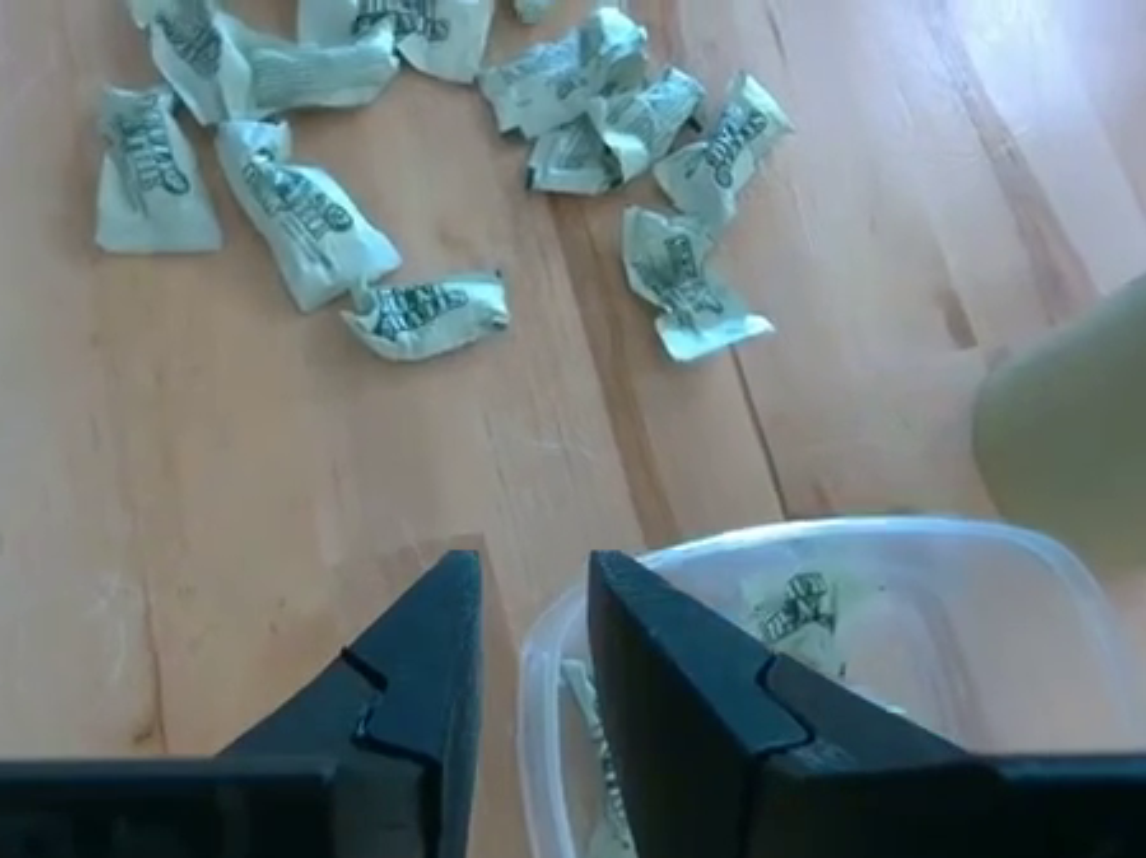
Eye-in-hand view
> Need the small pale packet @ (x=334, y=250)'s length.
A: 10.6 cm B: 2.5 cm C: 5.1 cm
C
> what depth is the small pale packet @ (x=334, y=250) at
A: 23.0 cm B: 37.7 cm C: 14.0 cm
A
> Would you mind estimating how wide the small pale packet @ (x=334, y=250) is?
2.6 cm.
